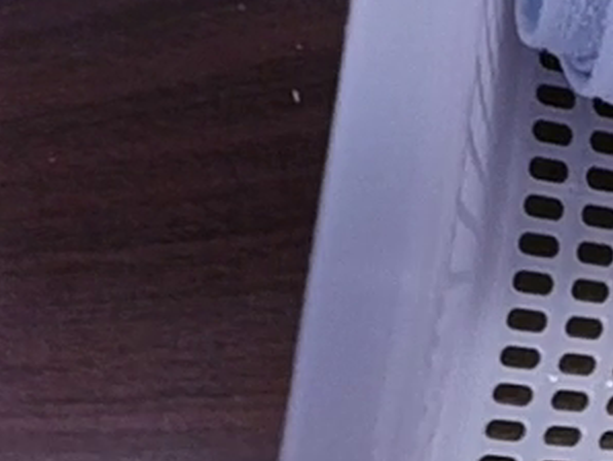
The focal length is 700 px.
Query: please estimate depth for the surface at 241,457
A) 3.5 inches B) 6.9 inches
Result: B
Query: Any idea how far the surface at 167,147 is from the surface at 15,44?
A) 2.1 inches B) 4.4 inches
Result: A
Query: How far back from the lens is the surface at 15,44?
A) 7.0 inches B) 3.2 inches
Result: A
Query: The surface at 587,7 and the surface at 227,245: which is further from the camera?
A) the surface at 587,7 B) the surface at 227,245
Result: B
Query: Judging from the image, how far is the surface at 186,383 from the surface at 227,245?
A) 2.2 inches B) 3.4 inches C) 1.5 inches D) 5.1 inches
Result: C
